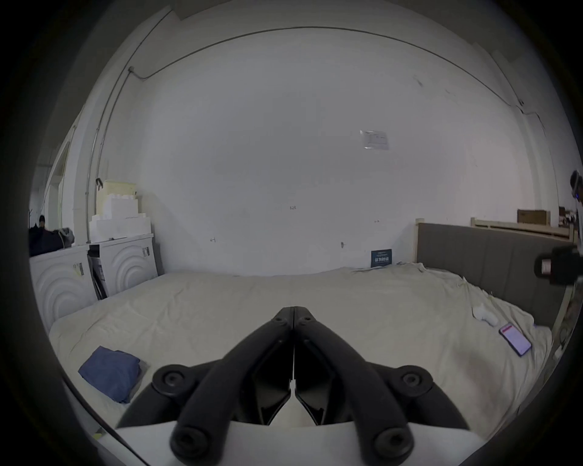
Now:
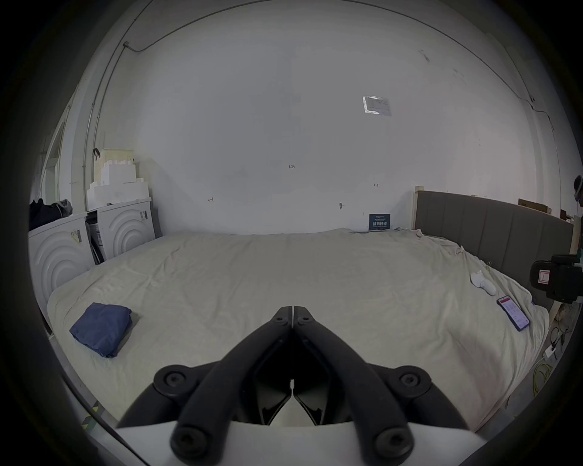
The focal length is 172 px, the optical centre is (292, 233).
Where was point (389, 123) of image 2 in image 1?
[386, 157]
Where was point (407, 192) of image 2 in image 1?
[408, 225]
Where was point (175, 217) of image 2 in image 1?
[177, 255]
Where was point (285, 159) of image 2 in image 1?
[286, 200]
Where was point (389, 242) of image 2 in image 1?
[391, 279]
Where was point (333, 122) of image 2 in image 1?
[332, 161]
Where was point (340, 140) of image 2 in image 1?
[339, 179]
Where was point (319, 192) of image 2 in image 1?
[320, 233]
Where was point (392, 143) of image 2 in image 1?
[390, 178]
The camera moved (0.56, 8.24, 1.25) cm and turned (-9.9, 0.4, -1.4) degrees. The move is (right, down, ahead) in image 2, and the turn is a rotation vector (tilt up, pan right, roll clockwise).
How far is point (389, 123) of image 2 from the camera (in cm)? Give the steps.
Same point in image 1: (386, 157)
Lens distortion: too large to triangulate
Depth ≈ 98.4 cm
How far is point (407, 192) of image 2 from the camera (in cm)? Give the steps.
Same point in image 1: (408, 225)
Lens distortion: too large to triangulate
Depth ≈ 110.2 cm
